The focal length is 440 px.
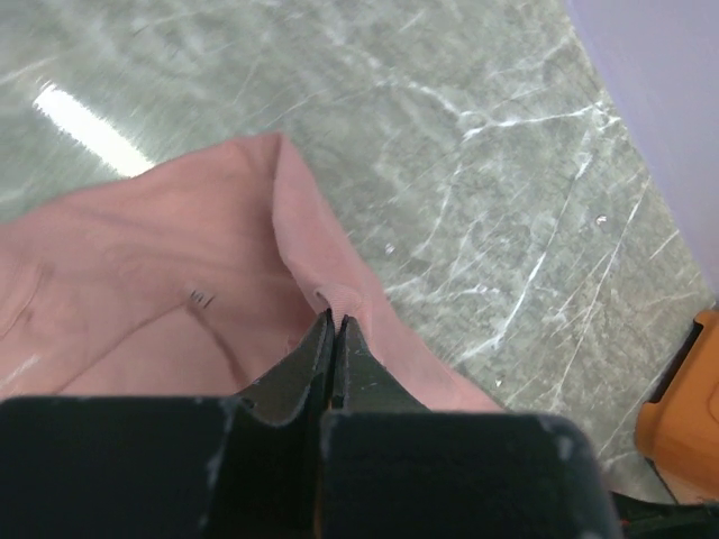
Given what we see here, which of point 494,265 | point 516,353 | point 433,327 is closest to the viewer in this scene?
point 433,327

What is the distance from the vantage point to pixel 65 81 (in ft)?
0.74

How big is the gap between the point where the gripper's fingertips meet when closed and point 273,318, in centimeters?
13.8

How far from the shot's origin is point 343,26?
29.1 centimetres

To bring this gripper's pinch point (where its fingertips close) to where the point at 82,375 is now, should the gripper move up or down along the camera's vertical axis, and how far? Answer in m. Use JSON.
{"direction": "down", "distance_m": 0.039}

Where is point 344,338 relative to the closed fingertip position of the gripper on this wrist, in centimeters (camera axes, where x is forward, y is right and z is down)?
(-3.0, 0.2, 0.0)

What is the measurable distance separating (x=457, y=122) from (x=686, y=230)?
14.30 inches

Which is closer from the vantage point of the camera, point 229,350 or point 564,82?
point 229,350

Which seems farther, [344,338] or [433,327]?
[433,327]

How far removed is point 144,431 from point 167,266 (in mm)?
241

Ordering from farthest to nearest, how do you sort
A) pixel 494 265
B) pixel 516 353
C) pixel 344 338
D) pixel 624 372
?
pixel 624 372 → pixel 516 353 → pixel 494 265 → pixel 344 338

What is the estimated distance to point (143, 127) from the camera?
0.802 feet

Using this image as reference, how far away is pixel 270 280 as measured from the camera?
0.28 metres

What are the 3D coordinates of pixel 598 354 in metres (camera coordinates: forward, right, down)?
(0.474, 0.261, 0.089)

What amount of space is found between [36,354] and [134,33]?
180 millimetres

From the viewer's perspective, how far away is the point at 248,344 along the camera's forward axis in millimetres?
275

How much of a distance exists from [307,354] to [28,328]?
202 mm

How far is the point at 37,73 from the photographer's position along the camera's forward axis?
0.22 m

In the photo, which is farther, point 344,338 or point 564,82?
point 564,82

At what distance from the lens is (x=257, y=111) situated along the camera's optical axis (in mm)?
273

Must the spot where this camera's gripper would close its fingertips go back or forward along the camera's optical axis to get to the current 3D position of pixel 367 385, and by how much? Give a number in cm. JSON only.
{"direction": "back", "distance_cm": 6.2}

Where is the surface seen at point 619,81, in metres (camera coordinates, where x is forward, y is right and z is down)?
(0.415, 0.250, -0.182)

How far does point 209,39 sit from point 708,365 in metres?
0.61

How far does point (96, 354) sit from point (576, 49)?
45.2 centimetres

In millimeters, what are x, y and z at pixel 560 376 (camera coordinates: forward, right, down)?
(449, 208, 107)

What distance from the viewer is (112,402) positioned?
0.03m

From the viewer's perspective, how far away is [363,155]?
0.31m
